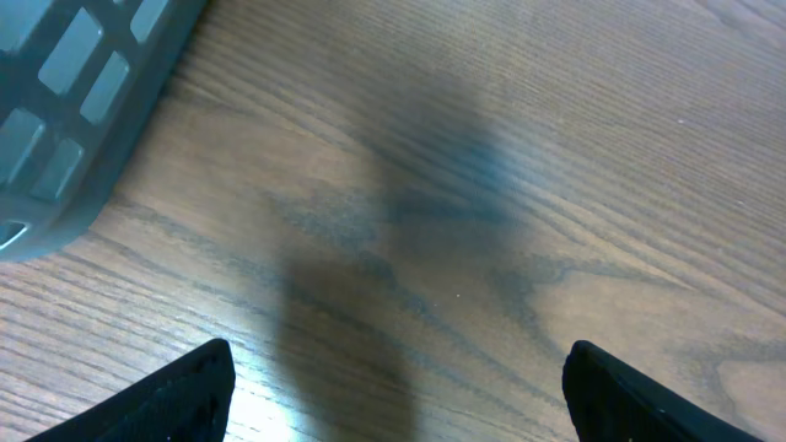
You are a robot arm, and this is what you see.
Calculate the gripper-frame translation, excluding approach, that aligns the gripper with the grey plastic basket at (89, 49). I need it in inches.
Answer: Approximately 4.0 inches left and 2.6 inches up.
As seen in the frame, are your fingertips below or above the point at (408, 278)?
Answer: In the frame, the fingertips are below the point at (408, 278).
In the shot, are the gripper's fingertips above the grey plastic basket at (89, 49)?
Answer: No.
